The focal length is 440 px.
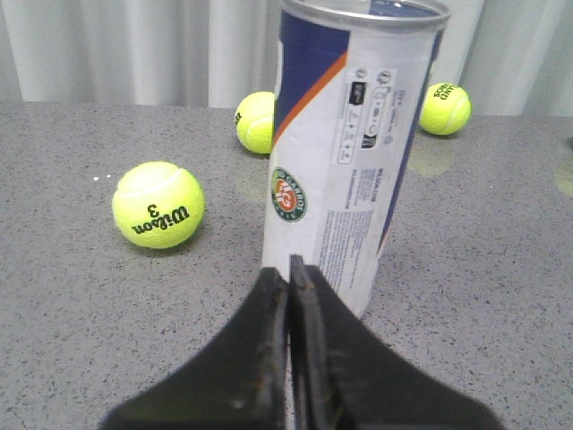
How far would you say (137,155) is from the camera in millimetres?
472

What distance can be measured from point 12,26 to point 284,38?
0.463 metres

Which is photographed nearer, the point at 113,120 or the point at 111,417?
the point at 111,417

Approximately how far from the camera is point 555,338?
1.037ft

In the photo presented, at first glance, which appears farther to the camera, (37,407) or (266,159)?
(266,159)

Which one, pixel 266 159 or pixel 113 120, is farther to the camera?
pixel 113 120

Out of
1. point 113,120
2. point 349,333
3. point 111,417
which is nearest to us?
point 111,417

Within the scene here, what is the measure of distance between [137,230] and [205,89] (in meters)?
0.331

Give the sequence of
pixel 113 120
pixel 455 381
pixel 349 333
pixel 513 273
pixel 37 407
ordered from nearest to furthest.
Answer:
pixel 349 333 < pixel 37 407 < pixel 455 381 < pixel 513 273 < pixel 113 120

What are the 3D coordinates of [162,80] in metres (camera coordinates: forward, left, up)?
(0.579, 0.164, 0.151)

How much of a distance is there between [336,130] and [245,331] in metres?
0.128

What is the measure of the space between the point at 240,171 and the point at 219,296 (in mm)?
178

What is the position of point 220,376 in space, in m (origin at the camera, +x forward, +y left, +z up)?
(0.067, 0.010, -0.028)

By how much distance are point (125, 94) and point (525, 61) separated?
566 millimetres

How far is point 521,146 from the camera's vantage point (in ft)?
1.912

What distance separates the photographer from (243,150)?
0.506 metres

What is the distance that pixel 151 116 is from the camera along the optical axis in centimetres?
55.5

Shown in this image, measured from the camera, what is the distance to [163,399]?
0.060m

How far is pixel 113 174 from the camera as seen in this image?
0.438 m

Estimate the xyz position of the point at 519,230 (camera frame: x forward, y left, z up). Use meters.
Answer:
(0.422, -0.222, -0.034)

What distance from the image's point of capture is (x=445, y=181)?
0.489 metres

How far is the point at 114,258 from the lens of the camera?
0.341m

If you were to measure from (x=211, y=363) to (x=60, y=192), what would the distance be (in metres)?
0.388
